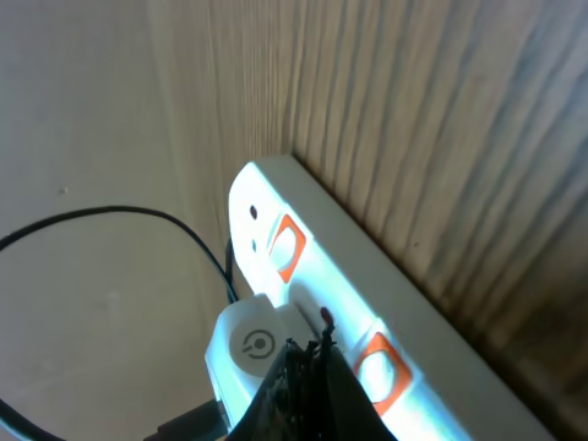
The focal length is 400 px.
the depth at the socket seen at (328, 305)? Use a full sentence.
The scene depth at the socket seen at (328, 305) is 12.5 cm.
the depth at the spot at pixel (520, 363)? Use a full sentence.
The scene depth at the spot at pixel (520, 363) is 9.2 cm.
the depth at the spot at pixel (455, 114)? Use a full sentence.
The scene depth at the spot at pixel (455, 114) is 8.8 cm.
